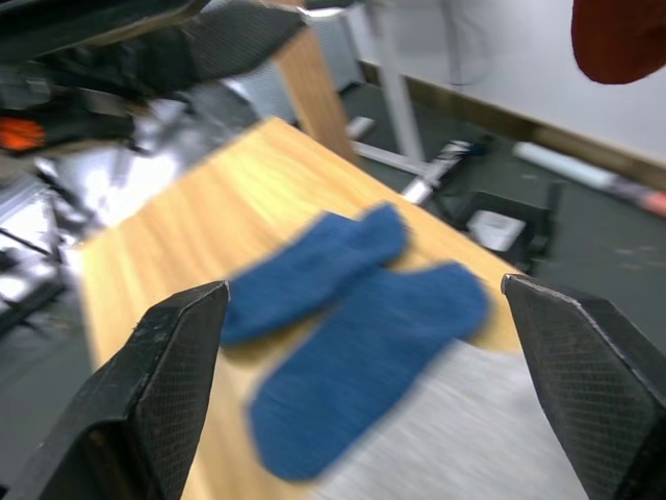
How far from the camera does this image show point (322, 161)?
1.392ft

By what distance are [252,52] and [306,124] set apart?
1.289 feet

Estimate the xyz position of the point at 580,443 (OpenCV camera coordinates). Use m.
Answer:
(0.045, 0.036, 0.073)

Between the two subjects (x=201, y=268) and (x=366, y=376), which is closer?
(x=366, y=376)

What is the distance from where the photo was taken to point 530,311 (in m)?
0.093

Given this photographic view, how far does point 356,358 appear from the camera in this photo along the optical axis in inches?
10.04

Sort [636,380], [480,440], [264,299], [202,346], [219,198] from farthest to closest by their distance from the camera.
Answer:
1. [219,198]
2. [264,299]
3. [480,440]
4. [202,346]
5. [636,380]

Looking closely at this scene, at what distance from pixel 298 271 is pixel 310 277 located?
1.4cm

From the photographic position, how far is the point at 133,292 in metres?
0.389

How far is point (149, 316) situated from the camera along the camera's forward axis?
0.077m

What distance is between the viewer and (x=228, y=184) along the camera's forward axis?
1.490 ft

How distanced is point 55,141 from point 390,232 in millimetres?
222

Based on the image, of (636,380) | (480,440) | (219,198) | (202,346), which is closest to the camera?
(636,380)

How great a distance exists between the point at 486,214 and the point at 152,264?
2.843 ft

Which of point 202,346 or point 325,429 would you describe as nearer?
point 202,346

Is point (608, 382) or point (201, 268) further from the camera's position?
point (201, 268)

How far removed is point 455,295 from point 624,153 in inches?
37.22

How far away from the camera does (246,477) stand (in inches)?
9.26

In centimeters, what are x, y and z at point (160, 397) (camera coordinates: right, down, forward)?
(-2.7, 2.4, 6.4)

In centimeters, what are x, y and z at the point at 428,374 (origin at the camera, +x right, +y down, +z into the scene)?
(5.5, 7.4, 23.5)

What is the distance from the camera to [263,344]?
0.969ft

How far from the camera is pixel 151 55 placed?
0.153m

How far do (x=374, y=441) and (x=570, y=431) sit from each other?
6.28 inches
